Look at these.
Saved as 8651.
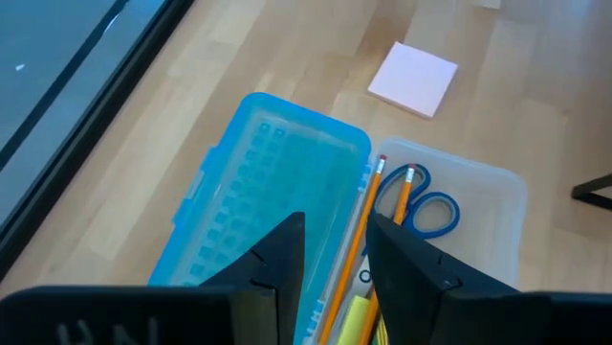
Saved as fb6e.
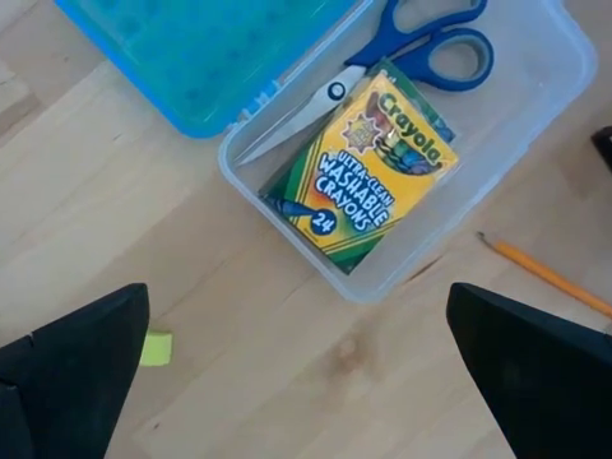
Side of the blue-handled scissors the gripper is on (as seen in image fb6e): left
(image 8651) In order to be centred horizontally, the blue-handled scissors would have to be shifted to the left.
